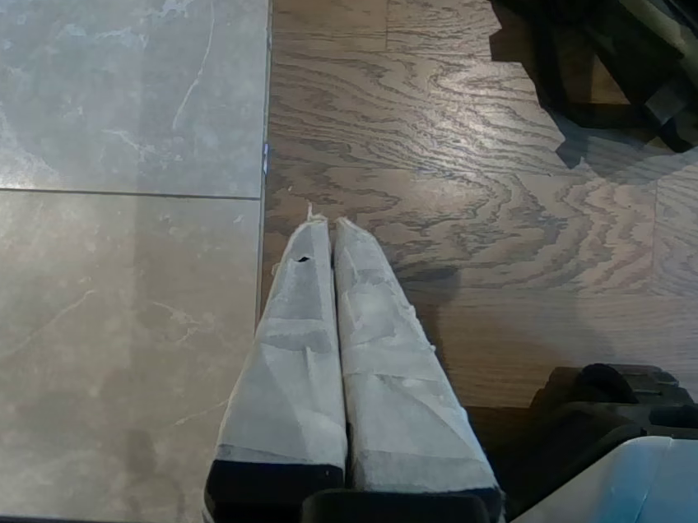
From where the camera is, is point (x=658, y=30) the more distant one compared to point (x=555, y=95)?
Nope
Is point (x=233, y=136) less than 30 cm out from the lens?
Nope
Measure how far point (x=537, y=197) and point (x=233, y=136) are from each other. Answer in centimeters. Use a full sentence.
The vector from point (x=537, y=197) to point (x=233, y=136) has a length of 34.2 cm.
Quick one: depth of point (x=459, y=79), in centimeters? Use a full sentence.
The range from the camera to point (x=459, y=79) is 59.7 cm.
